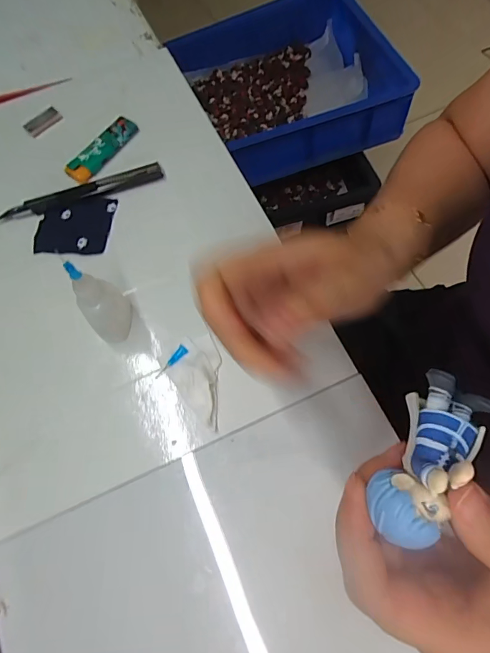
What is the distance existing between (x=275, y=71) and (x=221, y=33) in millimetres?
158

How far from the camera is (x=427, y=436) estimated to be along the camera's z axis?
150 mm

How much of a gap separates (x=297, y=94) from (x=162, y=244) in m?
0.785

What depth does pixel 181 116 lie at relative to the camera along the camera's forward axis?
1.288 feet

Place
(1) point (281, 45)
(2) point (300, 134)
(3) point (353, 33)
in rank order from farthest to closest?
(1) point (281, 45) → (3) point (353, 33) → (2) point (300, 134)

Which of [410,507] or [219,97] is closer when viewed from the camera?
[410,507]

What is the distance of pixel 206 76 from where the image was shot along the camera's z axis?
3.259 feet

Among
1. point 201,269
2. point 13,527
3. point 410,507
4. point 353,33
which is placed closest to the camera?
point 410,507

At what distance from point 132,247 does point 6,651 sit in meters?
0.280

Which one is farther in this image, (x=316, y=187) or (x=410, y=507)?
(x=316, y=187)

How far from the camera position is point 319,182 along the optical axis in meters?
1.028

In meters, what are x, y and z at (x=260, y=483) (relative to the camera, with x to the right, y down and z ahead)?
(0.010, 0.107, 0.274)

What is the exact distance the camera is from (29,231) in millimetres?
339

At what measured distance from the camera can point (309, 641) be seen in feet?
0.836

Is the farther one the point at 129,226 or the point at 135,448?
the point at 129,226

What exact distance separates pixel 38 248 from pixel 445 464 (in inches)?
13.01

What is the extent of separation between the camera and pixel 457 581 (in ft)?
0.480

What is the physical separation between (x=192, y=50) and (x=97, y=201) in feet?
2.564

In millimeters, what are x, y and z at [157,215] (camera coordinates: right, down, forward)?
(-78, -98, 354)

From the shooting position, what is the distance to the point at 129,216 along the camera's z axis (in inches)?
13.75

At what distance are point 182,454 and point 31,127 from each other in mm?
335

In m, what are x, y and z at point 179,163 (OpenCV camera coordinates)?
(-0.061, -0.150, 0.366)

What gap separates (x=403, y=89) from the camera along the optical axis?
2.470 ft
